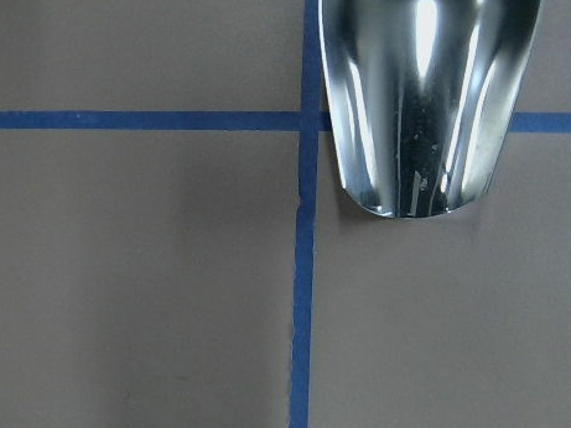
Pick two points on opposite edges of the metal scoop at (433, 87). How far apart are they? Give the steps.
Physical size ~ 8.9 cm
Endpoints: (326, 87), (519, 87)
Size in the image = 519 - 326 = 193 px
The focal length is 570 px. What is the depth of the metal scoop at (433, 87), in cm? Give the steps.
Distance = focal length * physical size / size in the image = 570 * 8.9 / 193 = 26.3 cm
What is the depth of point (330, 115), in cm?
29.9
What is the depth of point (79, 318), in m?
0.315
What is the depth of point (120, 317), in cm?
31.2
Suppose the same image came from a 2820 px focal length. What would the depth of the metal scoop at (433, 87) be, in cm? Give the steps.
Distance = focal length * physical size / size in the image = 2820 * 8.9 / 193 = 130.0 cm
